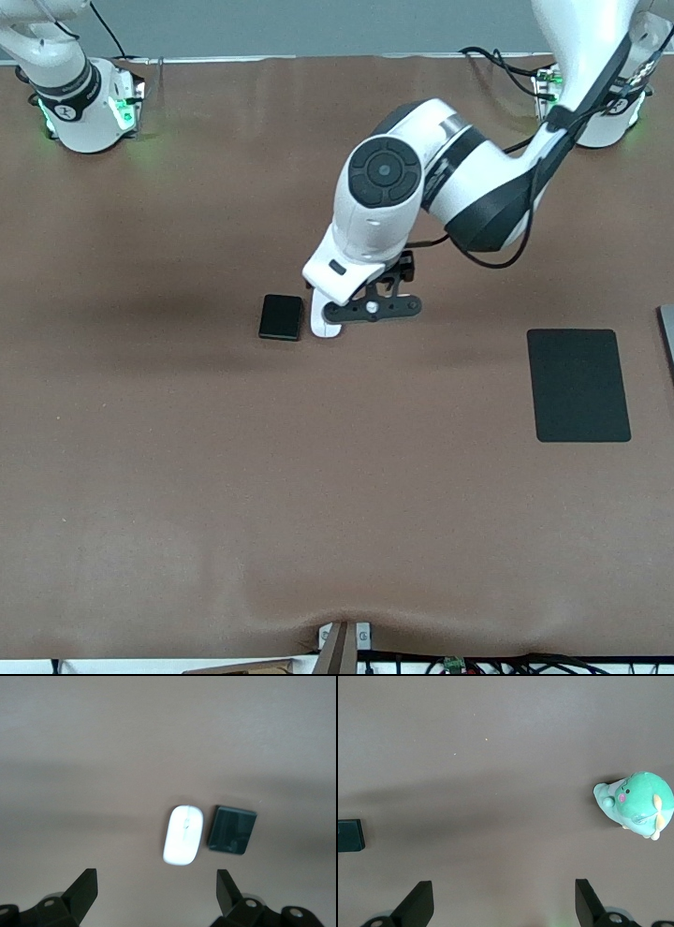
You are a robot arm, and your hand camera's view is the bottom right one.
Out of pixel 611,698 and the phone at pixel 347,836, which one is the farther away? The more distant is the phone at pixel 347,836.
Give me the depth of pixel 353,921. I'd say 717mm.
What's the range from the camera to pixel 478,785? I'd estimate 601mm.
Which is the far one, pixel 656,788 or pixel 482,855? Looks like pixel 482,855.
Camera-to-pixel 423,842 range? Approximately 645mm.
Measure the straight-line distance from pixel 358,862 to the phone at pixel 347,836. That's roughly 85mm.
Tell me the distance from the viewpoint to pixel 358,862. Estimated at 669mm.
